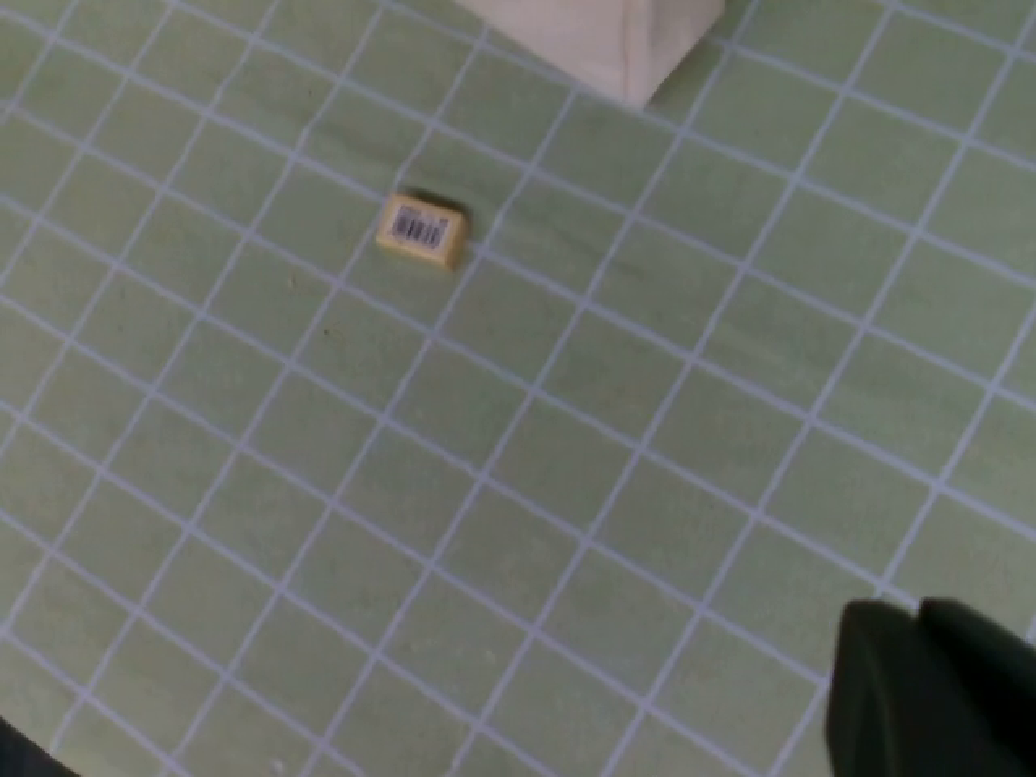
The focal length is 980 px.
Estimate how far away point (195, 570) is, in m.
0.411
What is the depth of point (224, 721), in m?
0.397
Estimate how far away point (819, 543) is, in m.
0.366
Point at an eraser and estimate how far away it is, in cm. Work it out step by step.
Position in the image: (426, 230)
Edge pixels: (383, 216), (465, 242)
Apparent size = √((465 − 383)² + (242 − 216)²) = 86 px
Actual size ≈ 3.8 cm
Depth = focal length × actual size / apparent size = 980 × 3.8 / 86 = 43.3 cm
